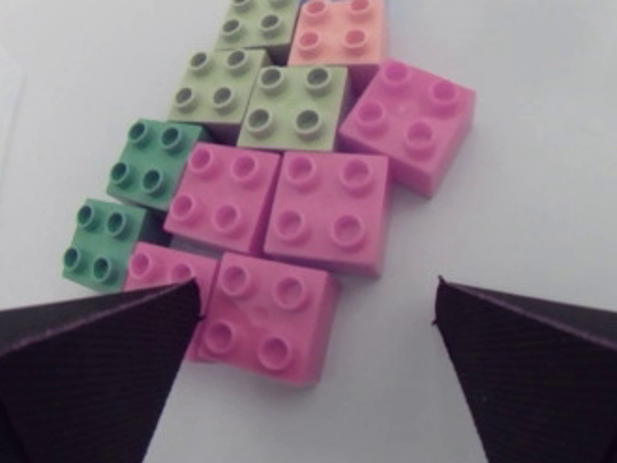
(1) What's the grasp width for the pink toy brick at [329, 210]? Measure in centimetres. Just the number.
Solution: 3.1
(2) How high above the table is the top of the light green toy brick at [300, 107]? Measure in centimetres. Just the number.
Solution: 2.3
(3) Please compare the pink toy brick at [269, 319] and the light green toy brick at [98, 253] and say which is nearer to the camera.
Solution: pink toy brick
